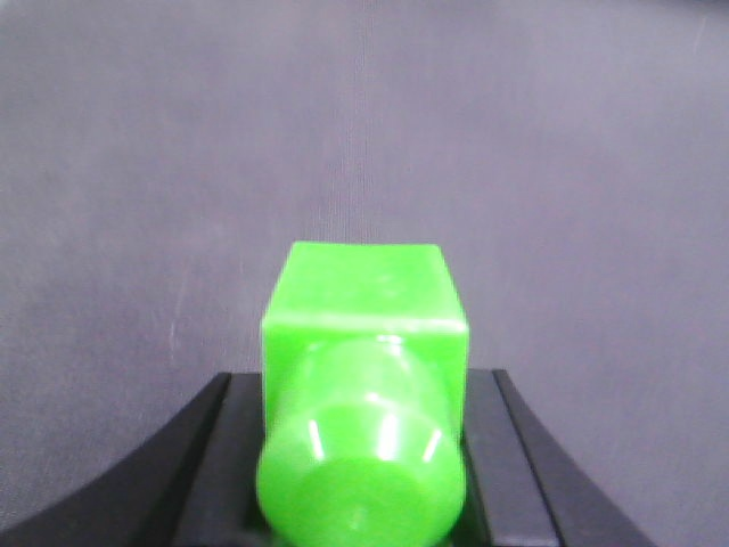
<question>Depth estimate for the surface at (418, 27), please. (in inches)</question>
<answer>26.6</answer>
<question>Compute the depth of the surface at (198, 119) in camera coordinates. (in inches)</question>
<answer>19.4</answer>
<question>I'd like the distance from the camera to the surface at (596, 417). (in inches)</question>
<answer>14.6</answer>
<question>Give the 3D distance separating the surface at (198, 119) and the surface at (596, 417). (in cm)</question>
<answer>38.9</answer>
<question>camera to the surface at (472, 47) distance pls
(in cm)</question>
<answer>66.9</answer>
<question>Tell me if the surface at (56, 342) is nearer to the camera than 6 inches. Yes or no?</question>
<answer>No</answer>
